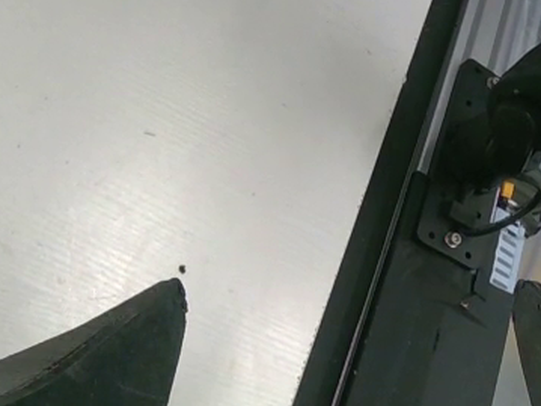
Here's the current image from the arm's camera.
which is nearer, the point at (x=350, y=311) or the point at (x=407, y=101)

the point at (x=350, y=311)

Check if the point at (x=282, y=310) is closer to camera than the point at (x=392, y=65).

yes

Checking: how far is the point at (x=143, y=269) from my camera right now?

approximately 15.8 inches

